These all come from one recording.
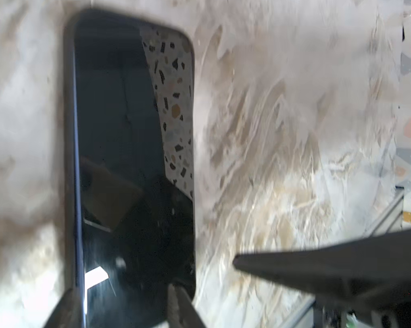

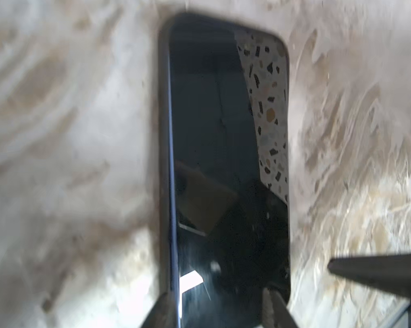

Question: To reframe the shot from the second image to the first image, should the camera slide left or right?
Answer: Right.

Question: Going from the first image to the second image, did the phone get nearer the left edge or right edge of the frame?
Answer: Right edge.

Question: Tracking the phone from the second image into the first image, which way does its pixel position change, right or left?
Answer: Left.

